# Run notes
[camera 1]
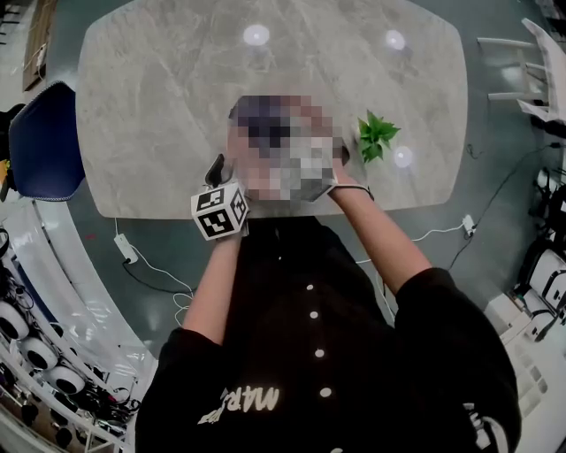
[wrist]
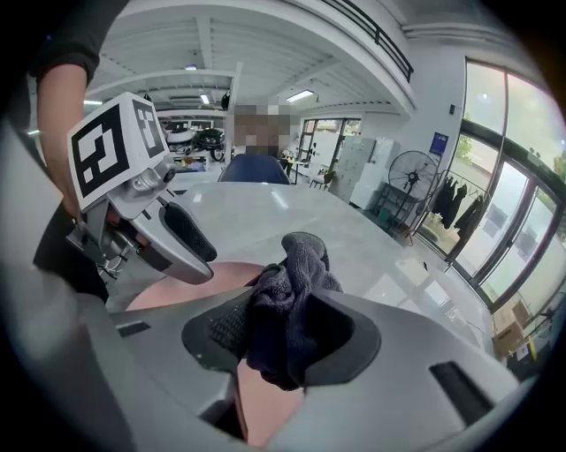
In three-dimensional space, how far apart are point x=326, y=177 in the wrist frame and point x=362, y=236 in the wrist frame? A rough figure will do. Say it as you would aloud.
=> Three hundred forty centimetres.
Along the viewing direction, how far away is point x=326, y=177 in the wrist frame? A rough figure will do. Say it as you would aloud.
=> Three hundred thirty-six centimetres.
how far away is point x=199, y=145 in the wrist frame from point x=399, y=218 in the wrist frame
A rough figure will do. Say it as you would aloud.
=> Three hundred fifty-nine centimetres.
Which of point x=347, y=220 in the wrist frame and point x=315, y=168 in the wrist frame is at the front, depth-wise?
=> Point x=347, y=220 in the wrist frame.
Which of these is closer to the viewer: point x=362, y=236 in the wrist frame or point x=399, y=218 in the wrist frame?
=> Point x=362, y=236 in the wrist frame.
